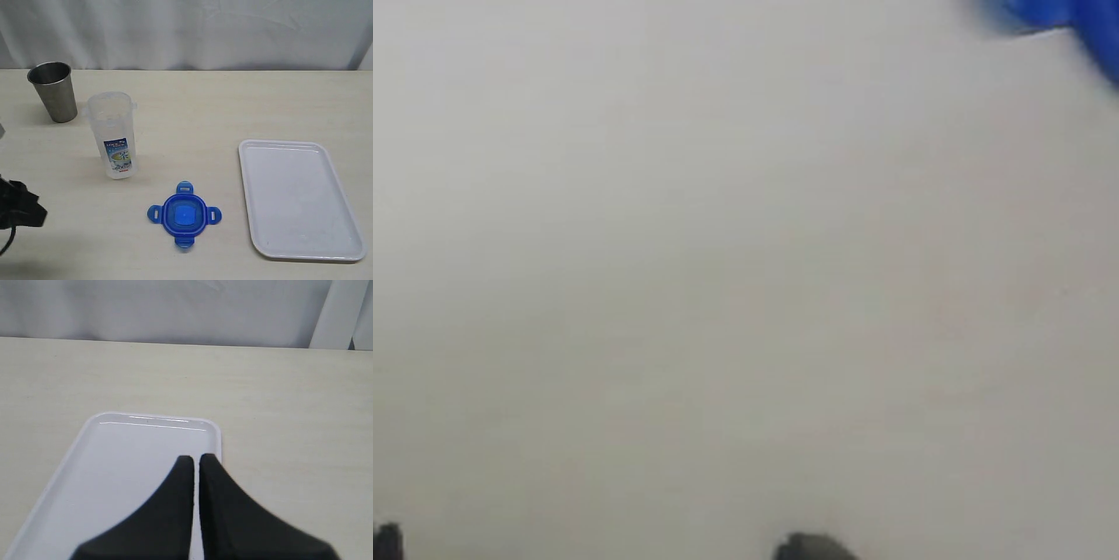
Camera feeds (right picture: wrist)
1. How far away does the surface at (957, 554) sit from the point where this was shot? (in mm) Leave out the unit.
281
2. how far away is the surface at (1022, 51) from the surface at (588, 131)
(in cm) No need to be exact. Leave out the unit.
11
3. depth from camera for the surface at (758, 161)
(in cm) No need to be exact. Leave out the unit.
26
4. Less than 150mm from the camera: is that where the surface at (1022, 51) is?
No
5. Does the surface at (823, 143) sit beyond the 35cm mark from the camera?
No
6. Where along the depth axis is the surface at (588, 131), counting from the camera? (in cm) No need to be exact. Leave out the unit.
24
